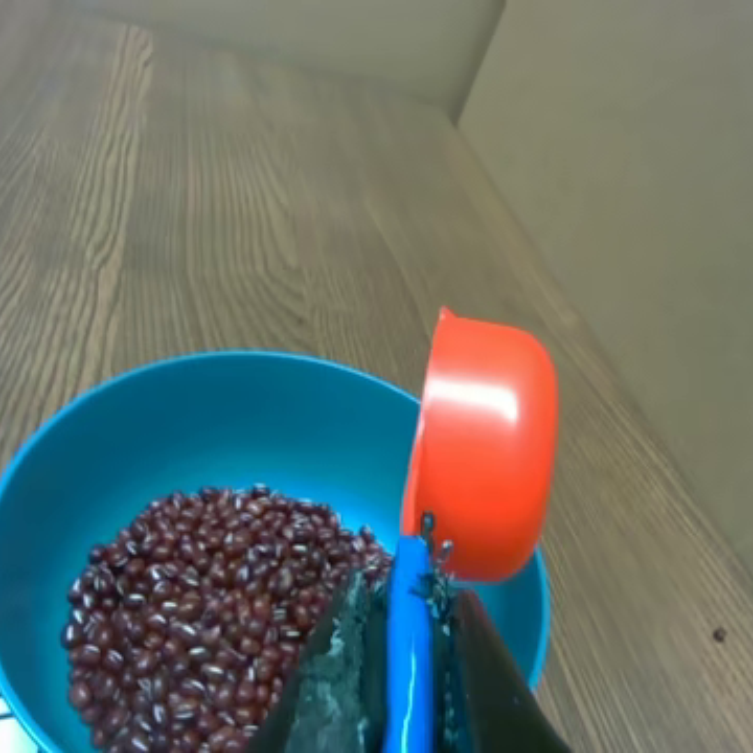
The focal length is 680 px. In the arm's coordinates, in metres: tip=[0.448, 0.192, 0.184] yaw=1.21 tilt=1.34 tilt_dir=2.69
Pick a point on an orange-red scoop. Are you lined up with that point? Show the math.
Orange-red scoop: pixel (492, 438)
Spot straight below the gripper: (426, 622)
Error right in the image ≈ 0.017 m
Error up in the image ≈ 0.049 m
Image right, in the arm's axes = (cos(yaw), sin(yaw)) = (cos(1.21), sin(1.21)) = (0.353, 0.936)
Image up, in the arm's axes = (-sin(yaw), cos(yaw)) = (-0.936, 0.353)
Move = error right × image right + error up × image up = 0.017 × (0.353, 0.936) + 0.049 × (-0.936, 0.353) = (-0.040, 0.033) m
New position = tip + move = (0.448, 0.192) + (-0.040, 0.033) = (0.408, 0.225) m
Length of the move = √((-0.040)² + 0.033²) = 0.052 m
Lined up (within 0.02 m)? 0.052 ≥ 0.02, so no
